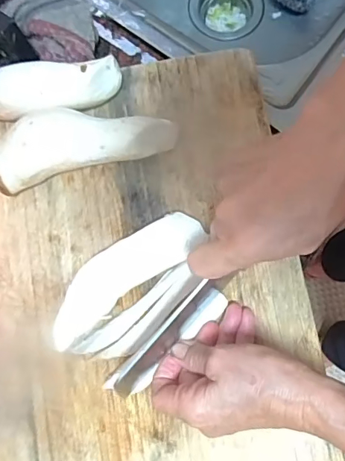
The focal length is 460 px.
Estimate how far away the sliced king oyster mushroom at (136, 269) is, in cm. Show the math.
Opposite edges: (52, 332), (196, 219)
Actual span ≈ 14.6 cm
Span in the image = √((196 - 52)² + (332 - 219)²) = 183 px
Depth = focal length × actual span / span in the image = 460 × 14.6 / 183 = 36.7 cm
